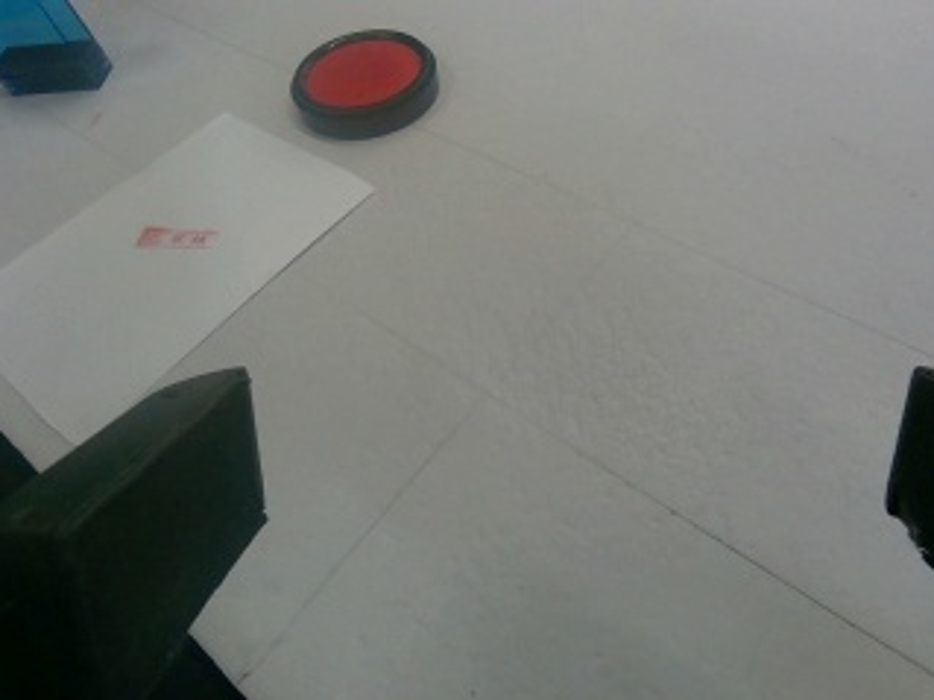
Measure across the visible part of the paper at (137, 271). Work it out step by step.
Physical size: about 14.5 cm
Opposite edges: (11, 383), (283, 142)
Size in pixels = sqrt((283 - 11)^2 + (383 - 142)^2) = 363 px
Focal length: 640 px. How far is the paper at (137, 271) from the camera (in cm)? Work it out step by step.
Depth = focal length * physical size / size in pixels = 640 * 14.5 / 363 = 25.6 cm
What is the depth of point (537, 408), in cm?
20.5
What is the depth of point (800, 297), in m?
0.220
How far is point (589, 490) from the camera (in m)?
0.189
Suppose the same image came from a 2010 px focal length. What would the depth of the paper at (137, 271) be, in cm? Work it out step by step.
Depth = focal length * physical size / size in pixels = 2010 * 14.5 / 363 = 80.3 cm
